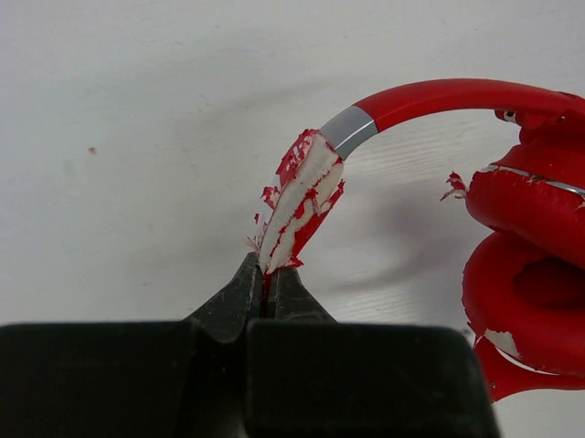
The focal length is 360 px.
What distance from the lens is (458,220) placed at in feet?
0.98

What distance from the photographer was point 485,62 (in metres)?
0.29

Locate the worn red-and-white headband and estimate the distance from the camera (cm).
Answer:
(307, 191), 10.9 cm

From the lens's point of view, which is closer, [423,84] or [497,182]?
[423,84]

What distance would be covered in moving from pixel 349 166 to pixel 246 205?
0.10m

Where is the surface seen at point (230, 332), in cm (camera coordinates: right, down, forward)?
(-1.1, 2.2, 7.0)

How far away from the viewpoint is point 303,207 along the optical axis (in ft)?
0.36

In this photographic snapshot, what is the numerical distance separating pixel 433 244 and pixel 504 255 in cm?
12.9

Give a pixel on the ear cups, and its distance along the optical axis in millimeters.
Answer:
(526,265), 167 millimeters

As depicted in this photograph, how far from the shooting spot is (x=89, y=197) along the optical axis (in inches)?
12.83

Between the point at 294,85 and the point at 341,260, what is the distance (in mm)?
156

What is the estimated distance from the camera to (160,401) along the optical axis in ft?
0.11

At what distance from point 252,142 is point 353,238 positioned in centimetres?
12.0

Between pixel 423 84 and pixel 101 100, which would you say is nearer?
pixel 423 84

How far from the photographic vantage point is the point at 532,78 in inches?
11.44

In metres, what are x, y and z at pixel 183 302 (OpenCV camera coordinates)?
(-0.092, 0.072, 0.322)

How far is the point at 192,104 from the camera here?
315 mm

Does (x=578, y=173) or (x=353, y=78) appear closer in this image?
(x=578, y=173)

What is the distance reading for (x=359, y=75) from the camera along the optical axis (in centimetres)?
30.2
